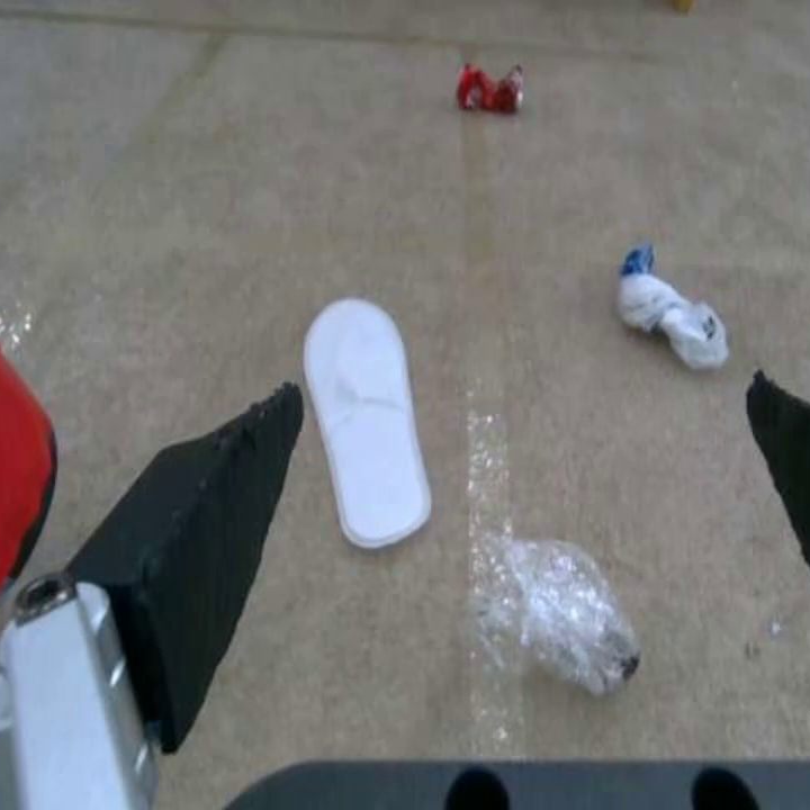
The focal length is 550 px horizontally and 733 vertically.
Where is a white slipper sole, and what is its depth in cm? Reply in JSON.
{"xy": [368, 417], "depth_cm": 57.4}
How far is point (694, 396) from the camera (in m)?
0.63
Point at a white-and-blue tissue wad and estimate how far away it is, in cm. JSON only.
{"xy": [668, 315], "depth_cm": 64.4}
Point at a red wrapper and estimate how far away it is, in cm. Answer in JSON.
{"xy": [489, 88], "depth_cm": 99.8}
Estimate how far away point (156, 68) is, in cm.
105.5
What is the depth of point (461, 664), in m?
0.44
